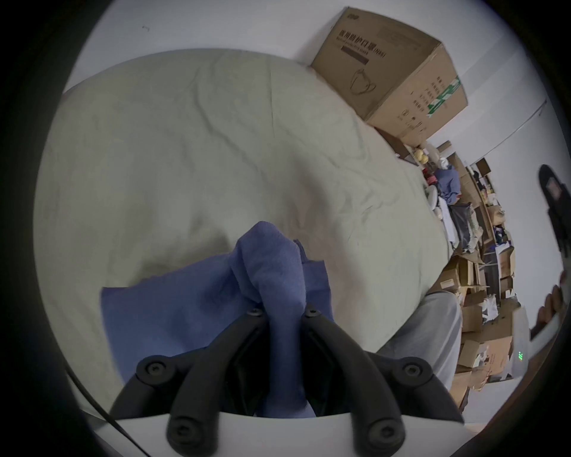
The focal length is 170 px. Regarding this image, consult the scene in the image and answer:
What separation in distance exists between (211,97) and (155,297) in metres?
0.383

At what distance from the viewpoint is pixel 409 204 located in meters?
0.409

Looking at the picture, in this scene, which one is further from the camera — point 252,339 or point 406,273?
point 406,273

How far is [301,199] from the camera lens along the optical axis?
0.831 ft

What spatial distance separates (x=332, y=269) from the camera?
9.09 inches

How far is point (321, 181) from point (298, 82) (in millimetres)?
477

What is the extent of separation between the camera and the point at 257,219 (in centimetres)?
21.4

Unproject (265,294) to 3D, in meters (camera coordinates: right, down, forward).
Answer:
(-0.012, 0.040, 0.097)

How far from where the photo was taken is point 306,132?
12.86 inches

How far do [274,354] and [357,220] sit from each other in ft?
0.861

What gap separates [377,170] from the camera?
0.389 meters

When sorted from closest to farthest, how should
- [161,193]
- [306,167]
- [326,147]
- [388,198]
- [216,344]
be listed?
[216,344]
[161,193]
[306,167]
[326,147]
[388,198]

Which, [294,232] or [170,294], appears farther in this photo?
[294,232]

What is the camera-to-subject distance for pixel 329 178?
0.971 feet

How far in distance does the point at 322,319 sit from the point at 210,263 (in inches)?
4.80

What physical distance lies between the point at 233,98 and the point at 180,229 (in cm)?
31.4

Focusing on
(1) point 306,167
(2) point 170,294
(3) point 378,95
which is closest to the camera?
(2) point 170,294

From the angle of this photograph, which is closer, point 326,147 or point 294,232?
point 294,232

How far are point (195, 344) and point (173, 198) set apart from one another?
169 millimetres

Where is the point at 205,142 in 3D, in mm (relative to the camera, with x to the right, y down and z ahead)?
(-127, -136, 224)

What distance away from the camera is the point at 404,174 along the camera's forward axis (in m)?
0.477

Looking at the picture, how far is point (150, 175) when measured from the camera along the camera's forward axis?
0.576ft

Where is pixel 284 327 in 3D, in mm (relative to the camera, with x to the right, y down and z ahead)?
(-1, 56, 85)
